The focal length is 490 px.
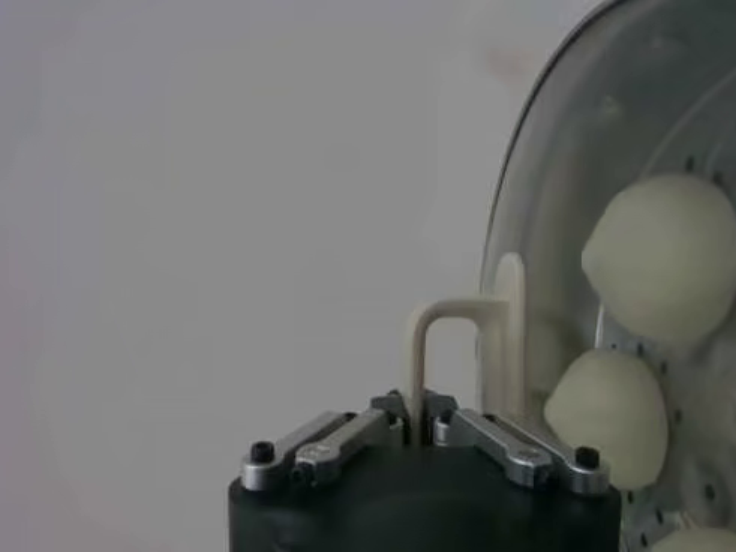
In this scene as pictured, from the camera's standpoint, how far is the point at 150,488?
1.745 ft

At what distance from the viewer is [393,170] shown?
540mm

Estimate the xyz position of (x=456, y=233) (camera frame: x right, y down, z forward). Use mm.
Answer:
(102, -49, 561)

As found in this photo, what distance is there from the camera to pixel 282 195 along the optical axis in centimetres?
56.8

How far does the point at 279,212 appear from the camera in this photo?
1.875ft

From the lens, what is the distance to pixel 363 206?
0.568 metres

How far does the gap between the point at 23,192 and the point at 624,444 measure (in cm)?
63.8

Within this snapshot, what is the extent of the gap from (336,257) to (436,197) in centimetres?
13.2

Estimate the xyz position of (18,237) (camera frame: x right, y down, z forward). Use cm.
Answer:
(-39.1, -4.3, 56.8)

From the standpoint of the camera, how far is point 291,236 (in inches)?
22.42

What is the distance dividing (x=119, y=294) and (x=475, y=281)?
40.1 centimetres

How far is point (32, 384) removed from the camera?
1.824 ft

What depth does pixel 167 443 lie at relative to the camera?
53.9 centimetres

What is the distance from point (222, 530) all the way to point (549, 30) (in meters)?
0.658

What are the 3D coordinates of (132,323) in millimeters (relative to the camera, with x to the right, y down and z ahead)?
(-262, 52, 560)

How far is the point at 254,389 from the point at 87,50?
1.379 feet

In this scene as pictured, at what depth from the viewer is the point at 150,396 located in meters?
0.548

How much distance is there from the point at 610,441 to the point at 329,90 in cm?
44.1
